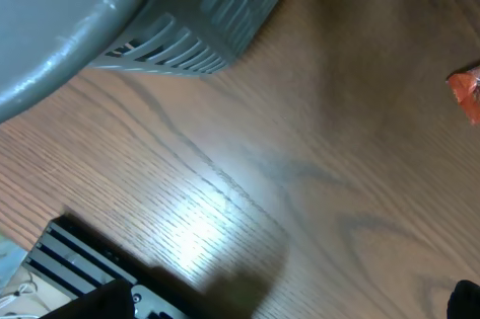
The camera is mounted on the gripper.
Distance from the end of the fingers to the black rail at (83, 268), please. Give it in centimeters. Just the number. 32.2
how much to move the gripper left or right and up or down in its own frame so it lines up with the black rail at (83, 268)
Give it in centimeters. left 21.0, then down 15.4
